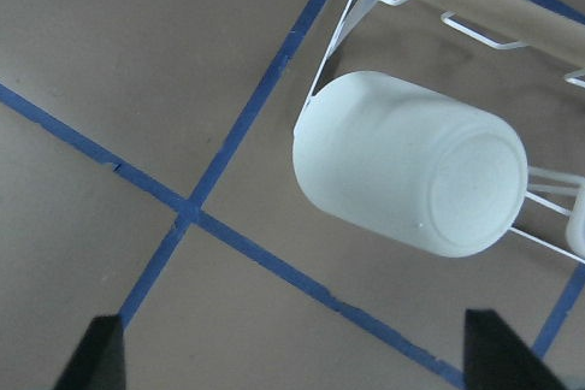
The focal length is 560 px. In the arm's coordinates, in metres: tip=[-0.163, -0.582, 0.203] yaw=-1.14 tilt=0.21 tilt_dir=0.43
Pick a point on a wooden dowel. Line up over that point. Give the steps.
Wooden dowel: pixel (504, 12)
Going straight down, the gripper lands at: (272, 248)
Error right in the image ≈ 0.082 m
Error up in the image ≈ 0.101 m
Image right, in the arm's axes = (cos(yaw), sin(yaw)) = (cos(-1.14), sin(-1.14)) = (0.418, -0.909)
Image up, in the arm's axes = (-sin(yaw), cos(yaw)) = (0.909, 0.418)
Move = error right × image right + error up × image up = 0.082 × (0.418, -0.909) + 0.101 × (0.909, 0.418) = (0.126, -0.032) m
Target = tip + move = (-0.163, -0.582) + (0.126, -0.032) = (-0.037, -0.614) m
Length of the move = √(0.126² + (-0.032)²) = 0.130 m
Lined up already (within 0.02 m)? 0.130 ≥ 0.02, so no
